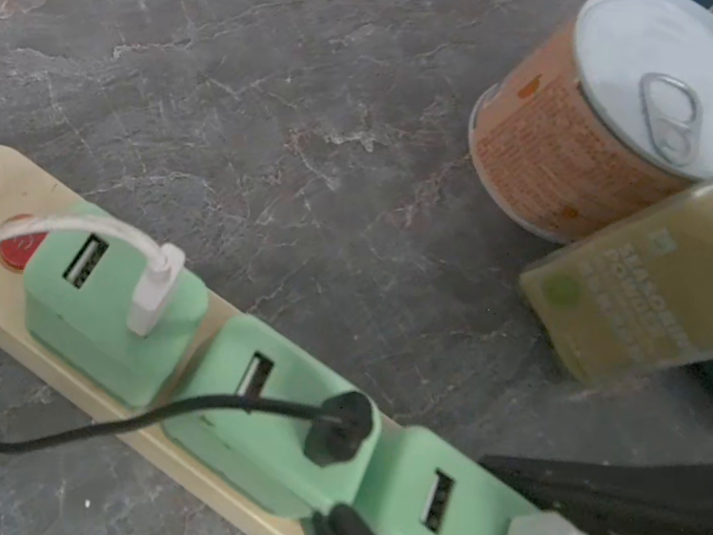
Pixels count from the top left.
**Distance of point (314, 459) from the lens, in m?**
0.147 m

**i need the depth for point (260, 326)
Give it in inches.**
6.0 in

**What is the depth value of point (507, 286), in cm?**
28.5 cm

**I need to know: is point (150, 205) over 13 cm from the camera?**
Yes

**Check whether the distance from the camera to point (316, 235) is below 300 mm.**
Yes

